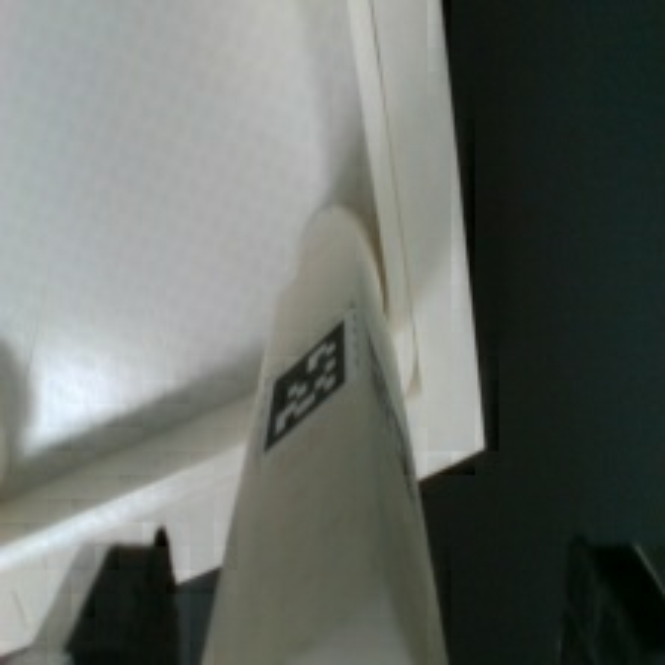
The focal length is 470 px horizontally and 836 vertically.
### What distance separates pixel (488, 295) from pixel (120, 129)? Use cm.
15.1 centimeters

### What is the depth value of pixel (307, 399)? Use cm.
10.2 centimeters

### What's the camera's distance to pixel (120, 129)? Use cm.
17.9 centimeters

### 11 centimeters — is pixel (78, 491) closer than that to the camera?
no

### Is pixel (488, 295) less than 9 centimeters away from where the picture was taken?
no

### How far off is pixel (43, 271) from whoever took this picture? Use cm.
19.0 centimeters

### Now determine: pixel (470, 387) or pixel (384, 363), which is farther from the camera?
pixel (470, 387)

